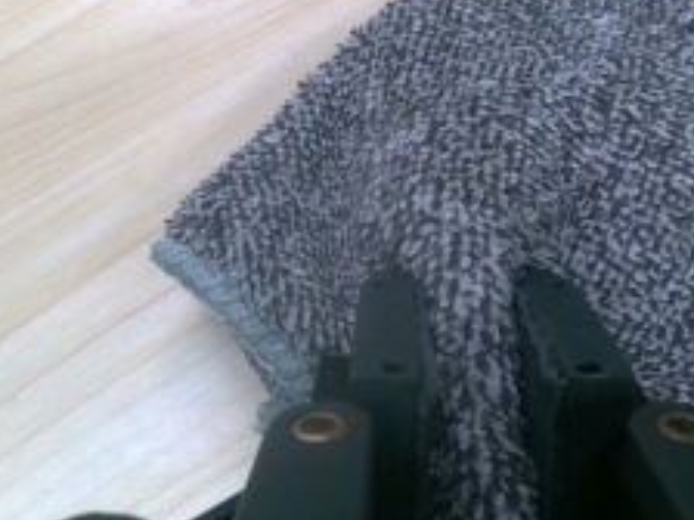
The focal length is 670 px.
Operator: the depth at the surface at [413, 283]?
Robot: 3.6 in
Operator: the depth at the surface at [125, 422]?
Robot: 5.6 in
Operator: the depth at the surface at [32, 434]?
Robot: 5.5 in
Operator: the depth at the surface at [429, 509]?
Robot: 3.1 in
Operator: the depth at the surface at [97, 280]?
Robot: 6.0 in
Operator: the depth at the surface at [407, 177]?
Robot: 4.0 in
